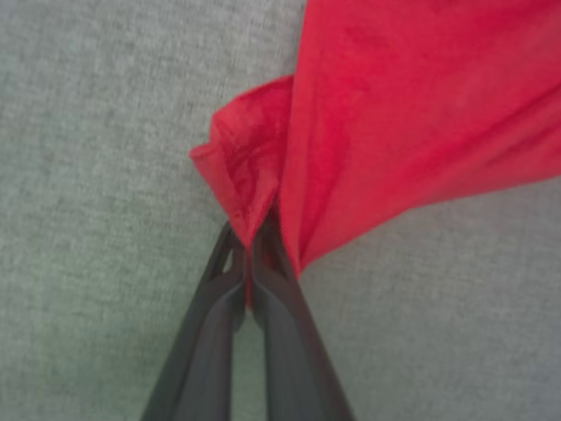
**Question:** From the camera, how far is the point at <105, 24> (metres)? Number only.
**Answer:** 0.101

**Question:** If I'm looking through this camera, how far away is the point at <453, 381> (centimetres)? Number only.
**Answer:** 12.2

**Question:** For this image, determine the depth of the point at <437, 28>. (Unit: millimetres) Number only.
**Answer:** 118

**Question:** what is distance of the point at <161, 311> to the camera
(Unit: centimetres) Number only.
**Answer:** 10.3

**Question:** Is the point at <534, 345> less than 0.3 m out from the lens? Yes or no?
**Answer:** yes

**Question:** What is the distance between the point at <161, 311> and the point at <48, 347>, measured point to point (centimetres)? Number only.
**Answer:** 3.5

